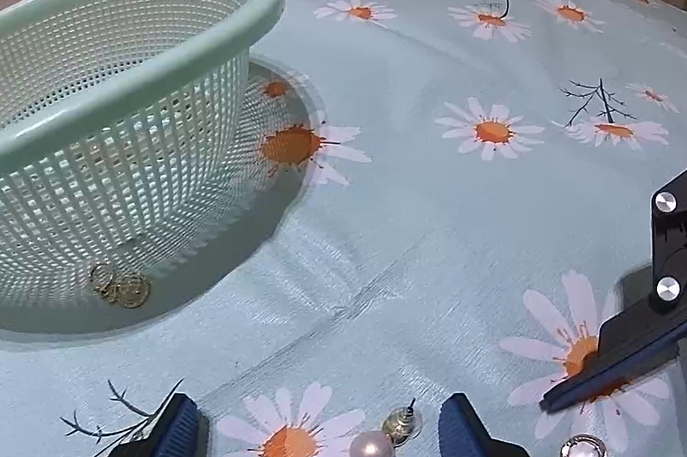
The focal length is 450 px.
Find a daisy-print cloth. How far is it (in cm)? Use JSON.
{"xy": [469, 147], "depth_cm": 19.4}
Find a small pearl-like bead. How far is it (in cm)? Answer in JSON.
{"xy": [372, 452], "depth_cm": 11.3}
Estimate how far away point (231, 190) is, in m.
0.180
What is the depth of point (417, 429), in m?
0.120
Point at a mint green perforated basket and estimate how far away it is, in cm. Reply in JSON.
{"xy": [75, 123], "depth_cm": 9.0}
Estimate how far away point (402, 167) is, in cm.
18.6
